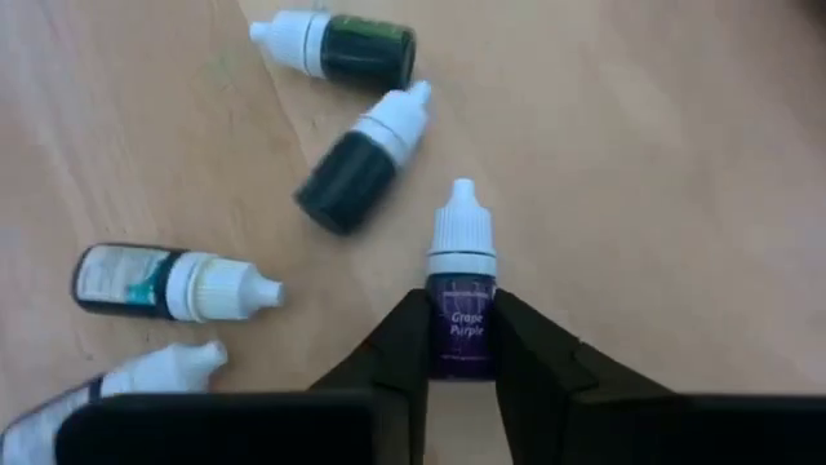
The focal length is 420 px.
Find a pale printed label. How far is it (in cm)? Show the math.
Pixel: (119, 269)
Edge pixels: (79, 271), (156, 277)
Apparent size = sqrt((156 - 79)^2 + (277 - 271)^2) = 77 px
Actual size: about 1.8 cm
Depth = focal length * actual size / apparent size = 420 * 1.8 / 77 = 9.8 cm
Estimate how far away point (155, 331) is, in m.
0.111
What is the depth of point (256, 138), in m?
0.125
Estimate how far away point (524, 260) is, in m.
0.115
